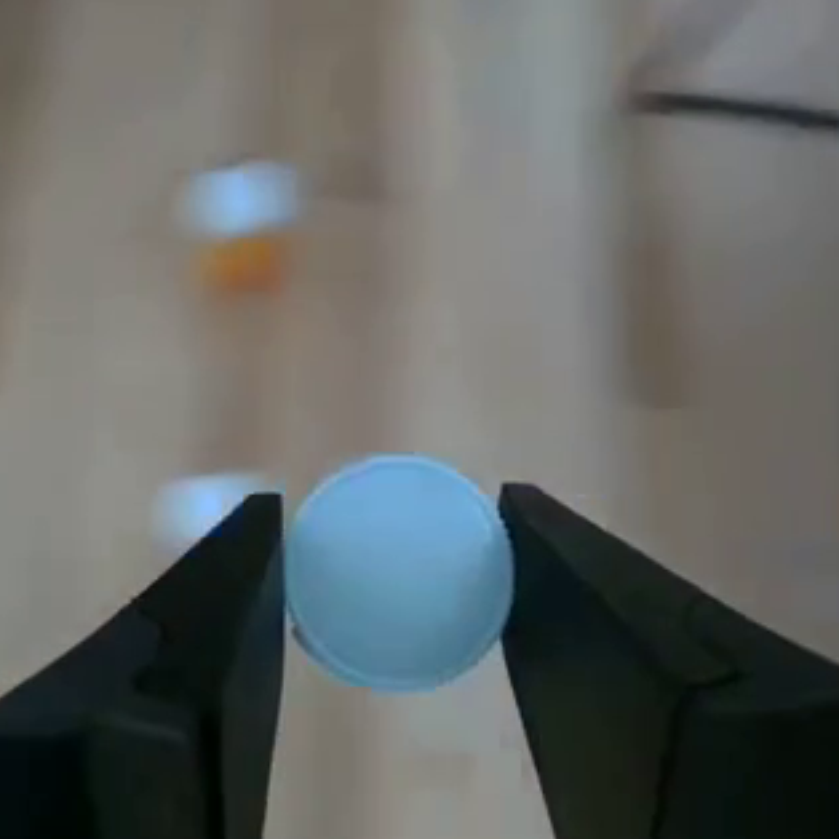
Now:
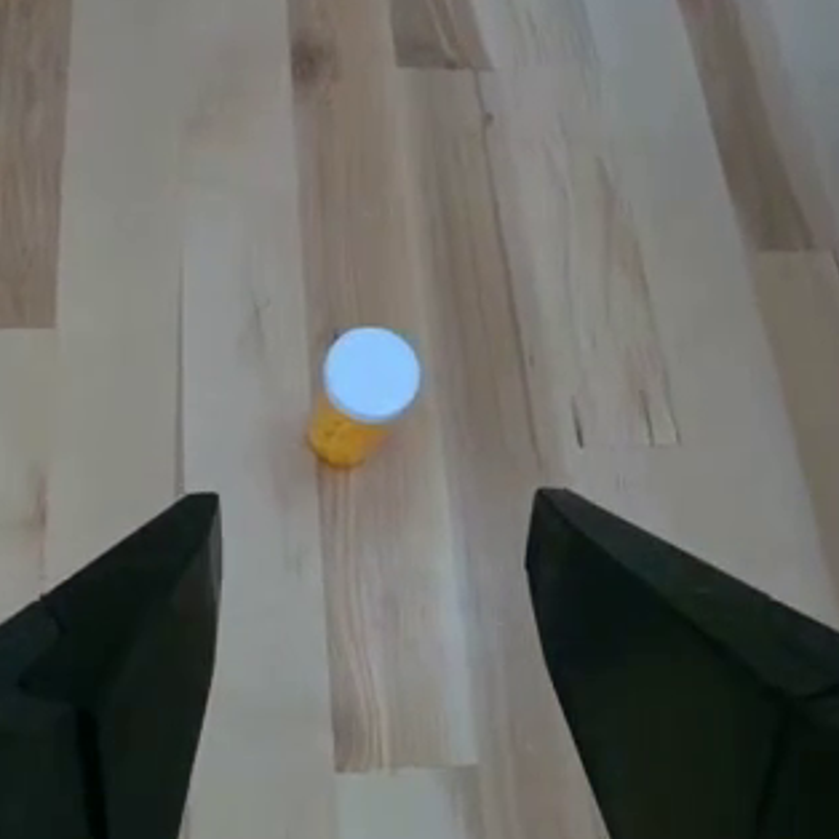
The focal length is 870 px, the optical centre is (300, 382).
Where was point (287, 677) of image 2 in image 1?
hidden
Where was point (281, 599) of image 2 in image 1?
hidden
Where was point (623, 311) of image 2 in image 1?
[486, 452]
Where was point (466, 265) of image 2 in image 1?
[351, 396]
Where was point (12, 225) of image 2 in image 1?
out of view
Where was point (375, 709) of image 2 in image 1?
hidden
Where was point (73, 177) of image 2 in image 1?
[16, 280]
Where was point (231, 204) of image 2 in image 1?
[151, 318]
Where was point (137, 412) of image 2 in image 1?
[40, 501]
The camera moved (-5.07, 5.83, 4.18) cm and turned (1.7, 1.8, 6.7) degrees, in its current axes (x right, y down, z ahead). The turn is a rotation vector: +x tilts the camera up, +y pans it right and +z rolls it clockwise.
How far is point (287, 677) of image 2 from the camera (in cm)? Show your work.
Same point in image 1: hidden, so can't triangulate
Depth by eye ≈ 26.6 cm
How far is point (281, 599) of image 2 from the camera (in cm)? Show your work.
Same point in image 1: hidden, so can't triangulate
Depth by eye ≈ 27.4 cm
